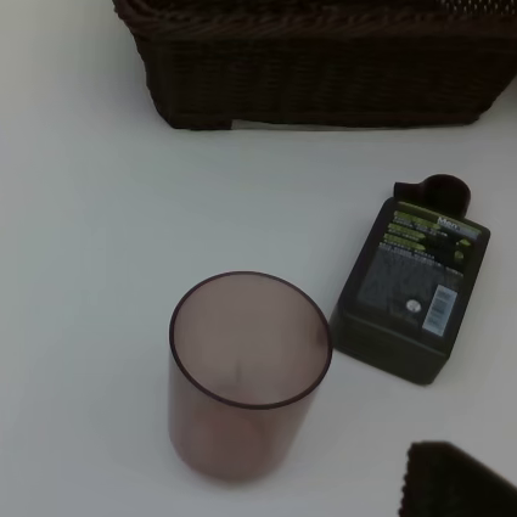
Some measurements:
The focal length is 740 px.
<question>Taking leftward in the camera view as positive, is the sideways position of the cup at (249, 371) minus that of the gripper negative or positive?</question>
<answer>negative</answer>
<question>From the camera's view, can you rule out the cup at (249, 371) being to the right of the green bottle at (412, 286)?</question>
<answer>yes</answer>
<question>On which side of the green bottle at (412, 286), left or right as the camera sees it, should a brace go so it doesn't tip when the gripper pushes it sideways?</question>
<answer>right</answer>
